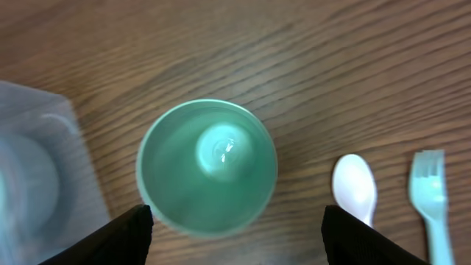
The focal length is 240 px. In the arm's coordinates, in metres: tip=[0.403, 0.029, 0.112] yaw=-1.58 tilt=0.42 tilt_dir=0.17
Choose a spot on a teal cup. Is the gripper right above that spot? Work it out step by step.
Teal cup: at (207, 166)
Going straight down, the gripper lands at: (243, 172)
Error right in the picture ≈ -0.031 m
Error up in the picture ≈ 0.004 m
Picture right, in the arm's axes = (cos(yaw), sin(yaw)) = (cos(-1.58), sin(-1.58)) = (-0.009, -1.000)
Picture up, in the arm's axes = (-sin(yaw), cos(yaw)) = (1.000, -0.009)
Move = error right × picture right + error up × picture up = -0.031 × (-0.009, -1.000) + 0.004 × (1.000, -0.009) = (0.004, 0.031) m
Goal = tip + move = (0.403, 0.029) + (0.004, 0.031) = (0.407, 0.060) m
Length of the move = √(0.004² + 0.031²) = 0.031 m
Lined up (within 0.02 m)? 0.031 ≥ 0.02, so no
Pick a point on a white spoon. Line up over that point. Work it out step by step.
White spoon: at (354, 186)
Going straight down, the gripper lands at: (243, 172)
Error right in the picture ≈ 0.089 m
Error up in the picture ≈ -0.011 m
Picture right, in the arm's axes = (cos(yaw), sin(yaw)) = (cos(-1.58), sin(-1.58)) = (-0.009, -1.000)
Picture up, in the arm's axes = (-sin(yaw), cos(yaw)) = (1.000, -0.009)
Move = error right × picture right + error up × picture up = 0.089 × (-0.009, -1.000) + (-0.011) × (1.000, -0.009) = (-0.012, -0.089) m
Goal = tip + move = (0.403, 0.029) + (-0.012, -0.089) = (0.391, -0.060) m
Length of the move = √((-0.012)² + (-0.089)²) = 0.090 m
Lined up to begin with (within 0.02 m)? 0.090 ≥ 0.02, so no
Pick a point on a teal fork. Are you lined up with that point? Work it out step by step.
Teal fork: at (427, 182)
Going straight down, the gripper lands at: (243, 172)
Error right in the picture ≈ 0.148 m
Error up in the picture ≈ -0.008 m
Picture right, in the arm's axes = (cos(yaw), sin(yaw)) = (cos(-1.58), sin(-1.58)) = (-0.009, -1.000)
Picture up, in the arm's axes = (-sin(yaw), cos(yaw)) = (1.000, -0.009)
Move = error right × picture right + error up × picture up = 0.148 × (-0.009, -1.000) + (-0.008) × (1.000, -0.009) = (-0.009, -0.148) m
Goal = tip + move = (0.403, 0.029) + (-0.009, -0.148) = (0.394, -0.119) m
Length of the move = √((-0.009)² + (-0.148)²) = 0.148 m
Lined up (within 0.02 m)? 0.148 ≥ 0.02, so no
